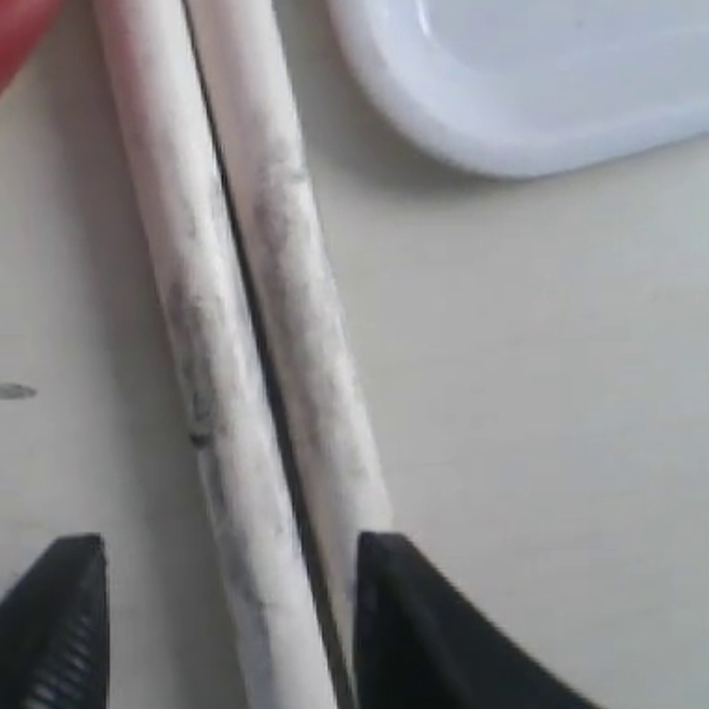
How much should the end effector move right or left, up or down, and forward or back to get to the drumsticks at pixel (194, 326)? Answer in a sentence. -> The gripper-frame move from the fingertips to the drumsticks at pixel (194, 326) is 0.006 meters left, 0.025 meters up and 0.039 meters forward.
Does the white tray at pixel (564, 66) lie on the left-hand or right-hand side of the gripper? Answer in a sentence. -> To bring the tool in line with the white tray at pixel (564, 66), nudge it right.
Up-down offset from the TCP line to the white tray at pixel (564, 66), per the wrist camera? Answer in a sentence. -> From the hand camera's perspective, the white tray at pixel (564, 66) is offset from the gripper centerline by 0.063 meters up.
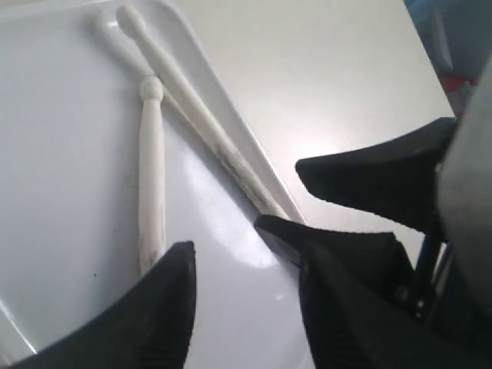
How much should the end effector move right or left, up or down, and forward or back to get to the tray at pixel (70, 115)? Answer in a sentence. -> The gripper-frame move from the fingertips to the tray at pixel (70, 115) is 0.092 meters left, 0.027 meters up and 0.094 meters forward.
